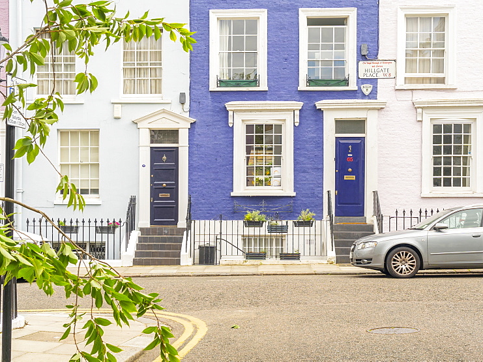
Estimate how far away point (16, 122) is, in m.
7.061
